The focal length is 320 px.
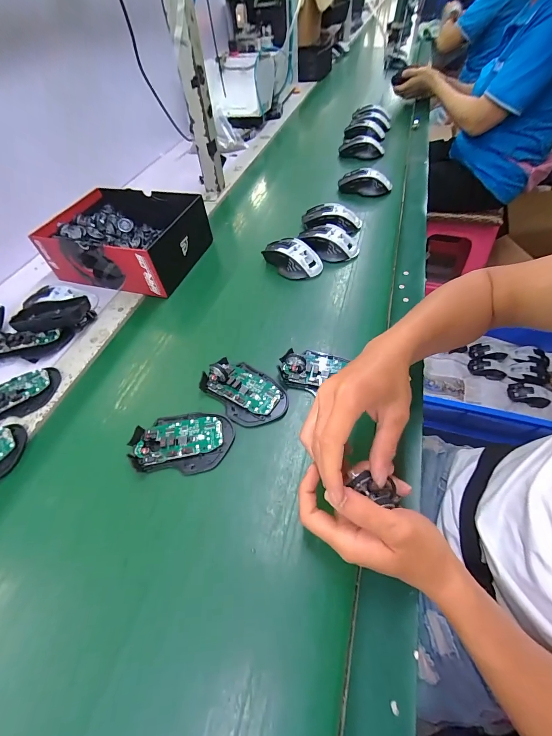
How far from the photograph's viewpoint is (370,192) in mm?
709

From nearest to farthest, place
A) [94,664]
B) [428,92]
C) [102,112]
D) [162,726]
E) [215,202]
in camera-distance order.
[162,726] → [94,664] → [215,202] → [102,112] → [428,92]

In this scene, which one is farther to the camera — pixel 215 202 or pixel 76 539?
pixel 215 202

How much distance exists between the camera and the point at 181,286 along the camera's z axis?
0.548m

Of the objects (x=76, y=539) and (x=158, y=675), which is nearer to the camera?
(x=158, y=675)

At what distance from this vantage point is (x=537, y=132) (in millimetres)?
920

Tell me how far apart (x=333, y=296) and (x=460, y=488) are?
34.2 cm

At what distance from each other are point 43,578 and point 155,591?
0.115 m

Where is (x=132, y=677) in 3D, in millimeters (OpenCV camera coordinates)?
(-115, 248, 258)

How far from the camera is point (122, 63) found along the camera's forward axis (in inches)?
28.68

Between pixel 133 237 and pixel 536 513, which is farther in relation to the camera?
pixel 133 237

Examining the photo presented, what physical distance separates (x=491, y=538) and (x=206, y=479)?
0.319 metres

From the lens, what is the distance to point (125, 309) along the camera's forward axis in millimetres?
536

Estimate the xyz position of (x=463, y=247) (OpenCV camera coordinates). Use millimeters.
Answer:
(964, -617, 1658)

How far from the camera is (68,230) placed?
0.579 metres

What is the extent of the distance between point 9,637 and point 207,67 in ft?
4.863

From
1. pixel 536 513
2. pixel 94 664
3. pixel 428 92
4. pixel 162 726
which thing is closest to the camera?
pixel 162 726

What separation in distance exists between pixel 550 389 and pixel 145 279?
115.2cm

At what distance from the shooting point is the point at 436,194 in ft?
3.668

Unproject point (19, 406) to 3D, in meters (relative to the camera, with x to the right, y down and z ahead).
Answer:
(-0.335, 0.050, 0.421)

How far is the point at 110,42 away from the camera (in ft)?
2.286

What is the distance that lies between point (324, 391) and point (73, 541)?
0.309 meters

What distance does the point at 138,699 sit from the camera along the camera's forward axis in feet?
0.817
